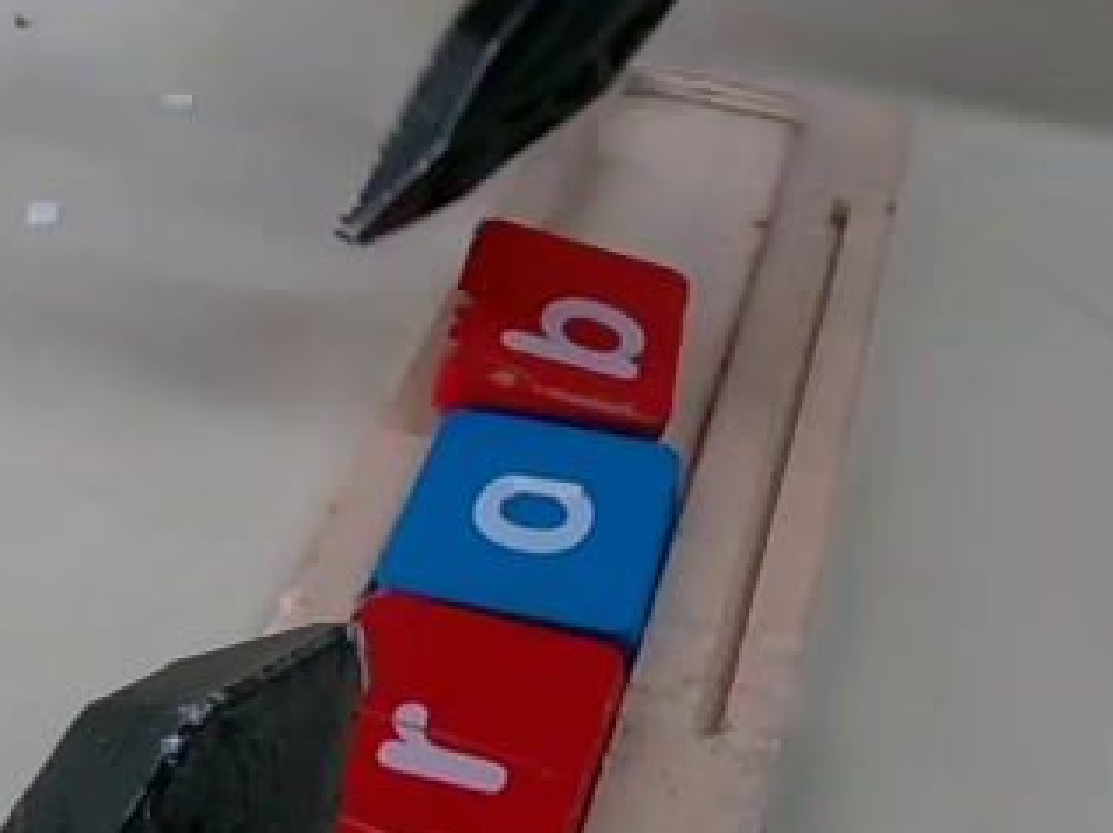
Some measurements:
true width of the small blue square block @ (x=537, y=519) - 3 cm
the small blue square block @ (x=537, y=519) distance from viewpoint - 17 cm
